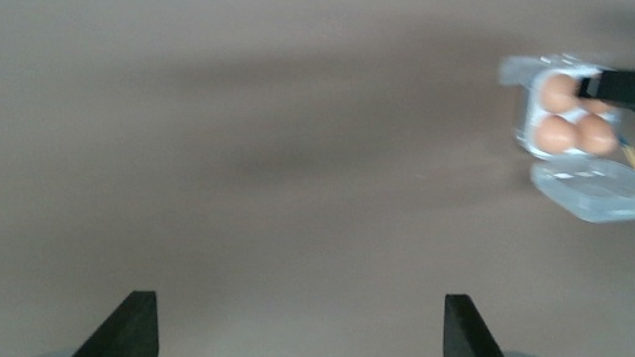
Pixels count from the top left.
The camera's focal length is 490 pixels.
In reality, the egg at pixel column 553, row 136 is 4.1 cm wide.
